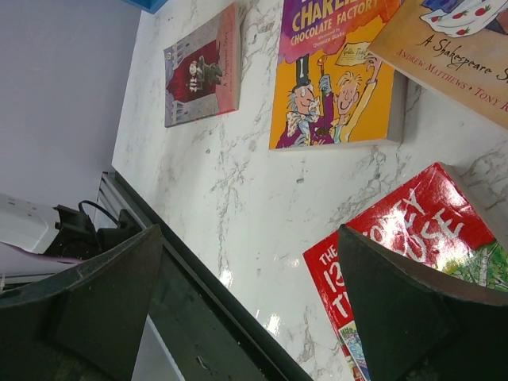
> Would the test x < width / 2 evaluate to true for the red book near (425, 221)?
no
> Would a hand coming straight in from the left edge of the frame pass the orange-edged book near (339, 97)'s horizontal position before reaching the red book near (425, 221)'s?
yes
> Would a sideways shift to the camera's left take the gripper away from or toward the orange-edged book near (339, 97)?
away from
